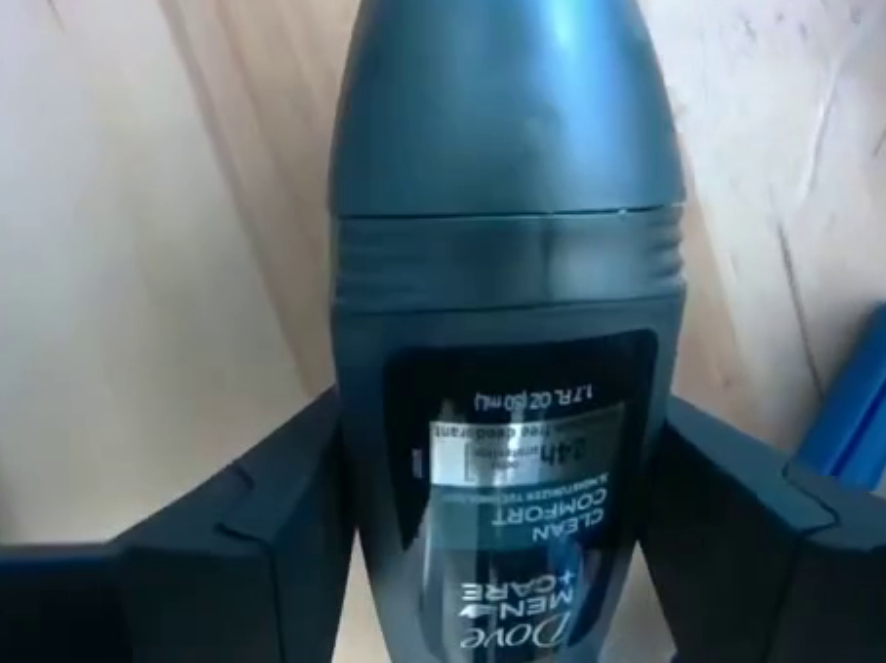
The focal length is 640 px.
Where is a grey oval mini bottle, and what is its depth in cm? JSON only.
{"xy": [504, 254], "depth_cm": 7.0}
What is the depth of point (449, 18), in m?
0.068
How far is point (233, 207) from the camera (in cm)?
11.1
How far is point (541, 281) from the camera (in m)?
0.070
